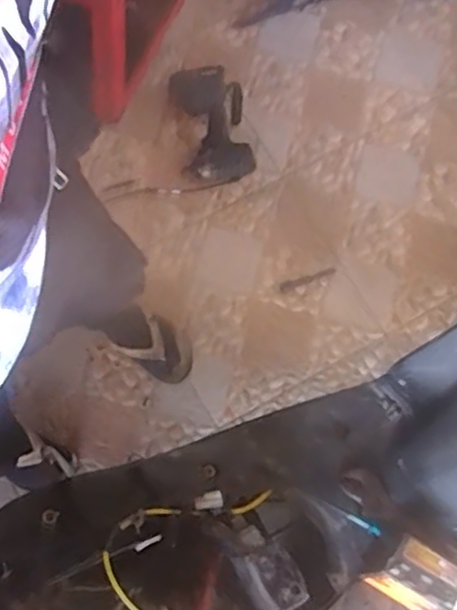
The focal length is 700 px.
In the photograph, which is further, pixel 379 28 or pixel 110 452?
pixel 379 28

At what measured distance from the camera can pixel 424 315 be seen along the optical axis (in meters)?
1.481

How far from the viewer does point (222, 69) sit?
1.551 metres

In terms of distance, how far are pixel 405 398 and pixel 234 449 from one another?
312 mm

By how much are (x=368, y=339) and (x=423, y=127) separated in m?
0.483

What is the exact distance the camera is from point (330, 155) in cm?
158.1

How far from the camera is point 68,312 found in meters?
0.820

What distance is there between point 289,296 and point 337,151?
355 mm

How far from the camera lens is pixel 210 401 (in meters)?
1.374

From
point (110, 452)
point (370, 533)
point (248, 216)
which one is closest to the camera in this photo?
point (370, 533)

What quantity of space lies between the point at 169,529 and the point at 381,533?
0.412 metres

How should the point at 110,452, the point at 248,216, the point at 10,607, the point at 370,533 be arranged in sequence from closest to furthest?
the point at 10,607, the point at 370,533, the point at 110,452, the point at 248,216

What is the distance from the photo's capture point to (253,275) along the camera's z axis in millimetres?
1468

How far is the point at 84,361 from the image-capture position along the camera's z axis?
137.1cm

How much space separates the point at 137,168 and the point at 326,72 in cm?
49.4

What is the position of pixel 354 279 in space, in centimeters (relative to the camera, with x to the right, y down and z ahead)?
(25.2, -4.7, 147.0)

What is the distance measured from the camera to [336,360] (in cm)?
142.5

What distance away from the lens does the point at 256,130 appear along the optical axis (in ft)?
5.129

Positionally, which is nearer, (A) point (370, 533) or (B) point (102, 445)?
(A) point (370, 533)

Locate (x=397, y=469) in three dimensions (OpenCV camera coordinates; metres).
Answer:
(0.266, 0.265, 1.124)

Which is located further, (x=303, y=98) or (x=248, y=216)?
(x=303, y=98)

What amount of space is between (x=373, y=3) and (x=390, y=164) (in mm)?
448

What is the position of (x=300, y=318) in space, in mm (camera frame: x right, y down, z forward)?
(142, 32, 1437)
